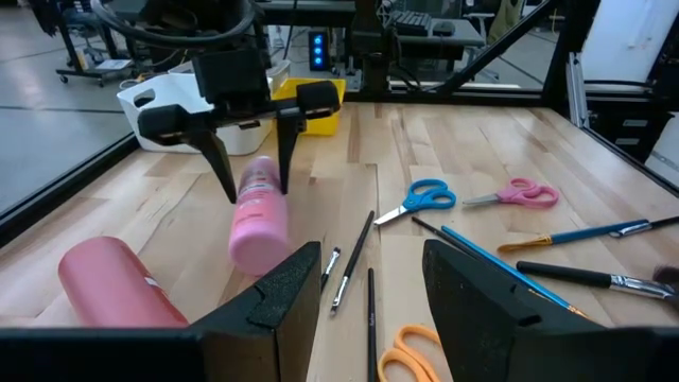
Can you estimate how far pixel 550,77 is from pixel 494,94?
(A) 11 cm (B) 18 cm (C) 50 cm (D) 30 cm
A
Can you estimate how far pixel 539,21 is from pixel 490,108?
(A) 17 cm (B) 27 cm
A
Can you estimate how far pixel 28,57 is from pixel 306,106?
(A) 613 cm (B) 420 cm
A
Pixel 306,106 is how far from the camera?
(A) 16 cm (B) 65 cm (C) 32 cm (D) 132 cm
C
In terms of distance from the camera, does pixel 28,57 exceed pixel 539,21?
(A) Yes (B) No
A
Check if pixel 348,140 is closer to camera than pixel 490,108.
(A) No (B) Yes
B
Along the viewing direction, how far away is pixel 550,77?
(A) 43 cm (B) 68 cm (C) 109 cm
B
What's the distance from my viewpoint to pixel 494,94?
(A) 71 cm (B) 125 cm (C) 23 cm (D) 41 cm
A
